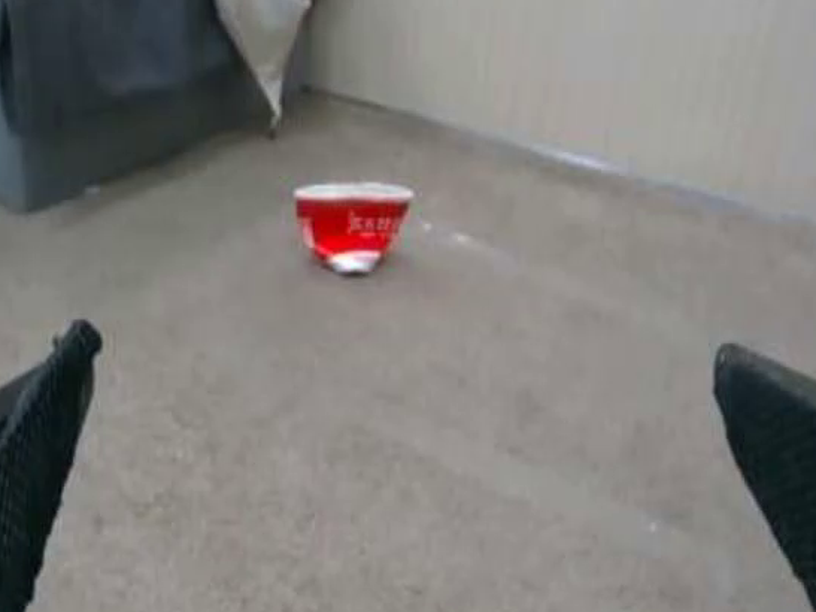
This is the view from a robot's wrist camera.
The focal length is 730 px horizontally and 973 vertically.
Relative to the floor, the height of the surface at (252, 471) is 0.0 cm.
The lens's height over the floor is 38.1 cm.
